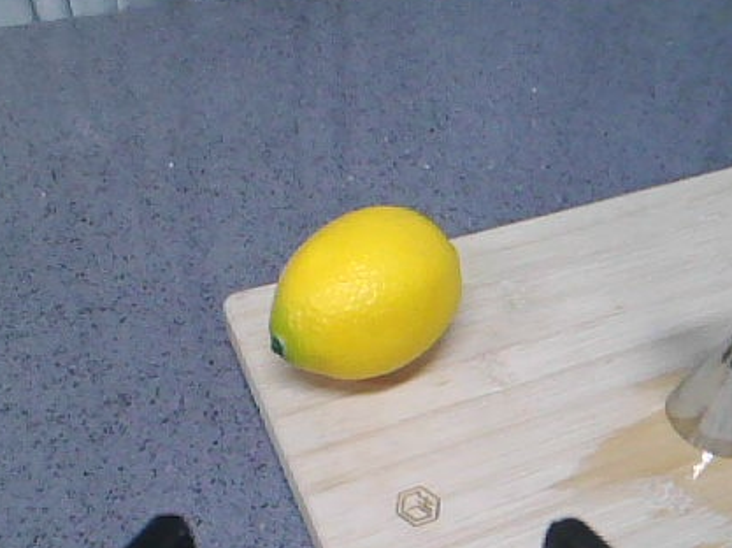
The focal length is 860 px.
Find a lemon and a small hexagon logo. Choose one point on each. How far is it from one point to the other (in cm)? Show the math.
Lemon: pixel (367, 292), depth ≈ 33.2 cm
Small hexagon logo: pixel (418, 506), depth ≈ 33.0 cm
Offset in the image plane ≈ 8.4 cm
Depth offset = 33.2 - 33.0 = 0.2 cm
Distance = √(offset in the image plane² + depth offset²) = √(8.4² + 0.2²) = 8.4 cm
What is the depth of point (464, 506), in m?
0.33
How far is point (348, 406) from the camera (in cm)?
36.2
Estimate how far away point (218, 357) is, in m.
0.40
